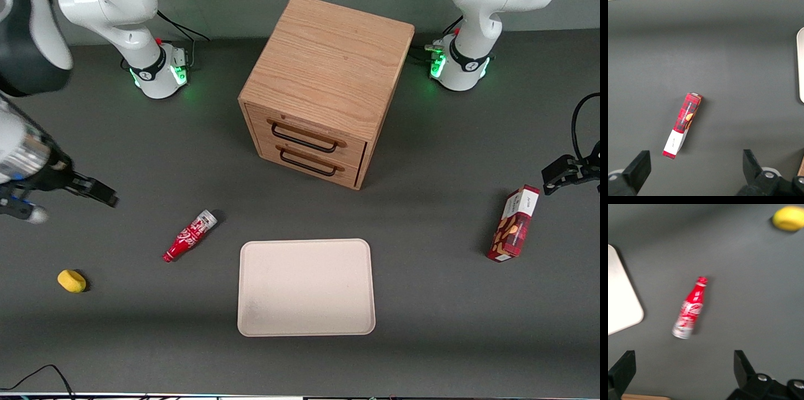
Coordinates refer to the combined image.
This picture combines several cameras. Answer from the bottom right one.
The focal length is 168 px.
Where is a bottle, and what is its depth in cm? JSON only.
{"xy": [690, 309], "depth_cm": 46.1}
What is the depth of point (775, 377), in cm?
52.2
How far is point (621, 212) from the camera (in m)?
0.503
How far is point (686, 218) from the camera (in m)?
0.487
